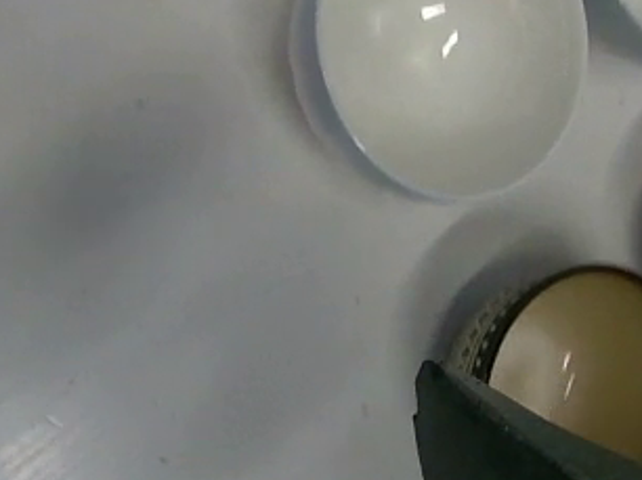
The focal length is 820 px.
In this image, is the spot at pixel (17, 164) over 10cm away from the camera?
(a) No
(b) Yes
(b) Yes

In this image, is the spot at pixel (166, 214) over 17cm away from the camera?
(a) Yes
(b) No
(a) Yes

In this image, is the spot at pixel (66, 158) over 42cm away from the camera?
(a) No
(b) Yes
(a) No

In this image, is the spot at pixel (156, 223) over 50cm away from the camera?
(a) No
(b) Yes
(a) No

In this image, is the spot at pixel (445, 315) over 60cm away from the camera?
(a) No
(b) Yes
(a) No

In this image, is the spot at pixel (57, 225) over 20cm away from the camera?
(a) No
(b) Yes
(b) Yes

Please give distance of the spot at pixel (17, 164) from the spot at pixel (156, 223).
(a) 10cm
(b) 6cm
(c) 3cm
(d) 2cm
(b) 6cm

